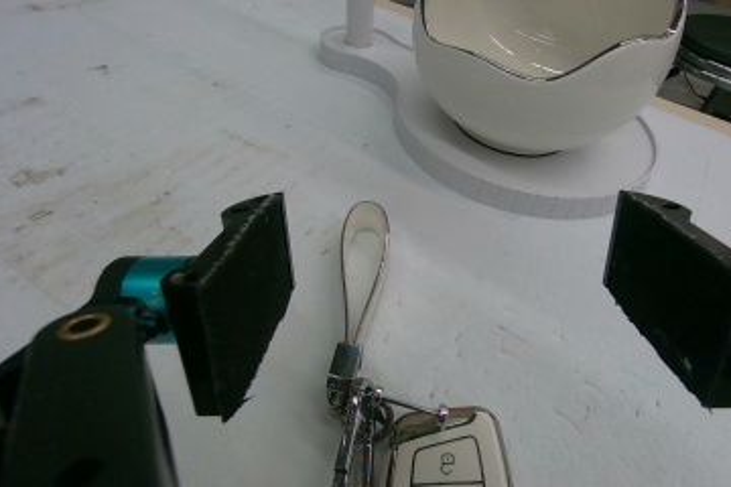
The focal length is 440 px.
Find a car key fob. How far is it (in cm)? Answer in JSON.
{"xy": [447, 453], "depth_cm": 12.7}
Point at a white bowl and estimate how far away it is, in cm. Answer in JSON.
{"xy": [577, 76], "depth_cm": 18.6}
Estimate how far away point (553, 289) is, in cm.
19.7
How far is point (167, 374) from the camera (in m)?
0.147
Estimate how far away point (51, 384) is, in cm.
5.5
